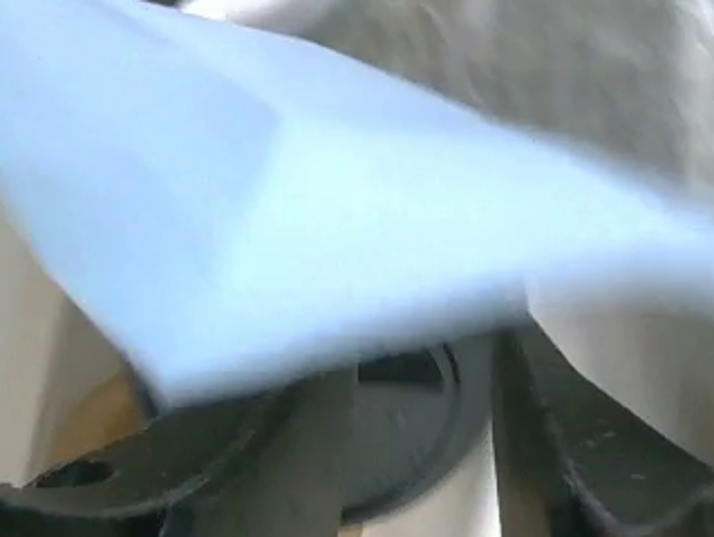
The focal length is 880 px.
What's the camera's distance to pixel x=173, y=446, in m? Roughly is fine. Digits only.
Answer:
0.09
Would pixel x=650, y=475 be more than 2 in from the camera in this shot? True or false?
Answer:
true
